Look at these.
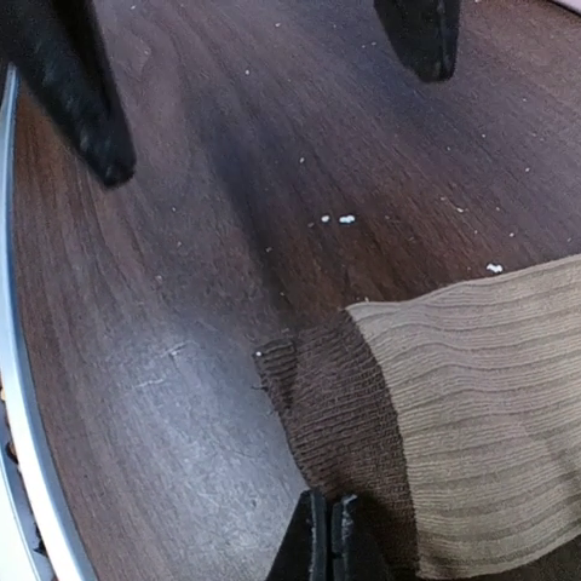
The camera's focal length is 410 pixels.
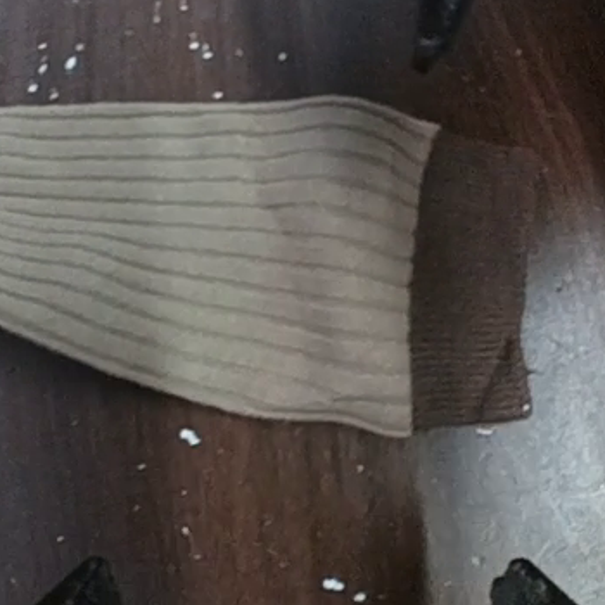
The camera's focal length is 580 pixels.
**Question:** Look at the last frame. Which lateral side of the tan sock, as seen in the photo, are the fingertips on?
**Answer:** right

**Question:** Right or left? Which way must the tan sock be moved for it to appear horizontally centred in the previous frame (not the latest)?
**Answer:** left

